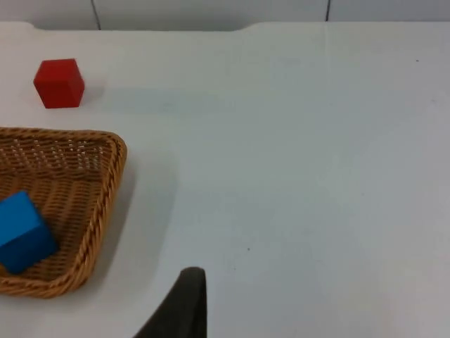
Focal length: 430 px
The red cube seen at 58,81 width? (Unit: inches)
2.7 inches
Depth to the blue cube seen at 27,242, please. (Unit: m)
0.406 metres
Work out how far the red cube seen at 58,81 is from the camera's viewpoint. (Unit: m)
0.579 metres
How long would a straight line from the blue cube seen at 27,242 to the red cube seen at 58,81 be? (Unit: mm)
260 millimetres
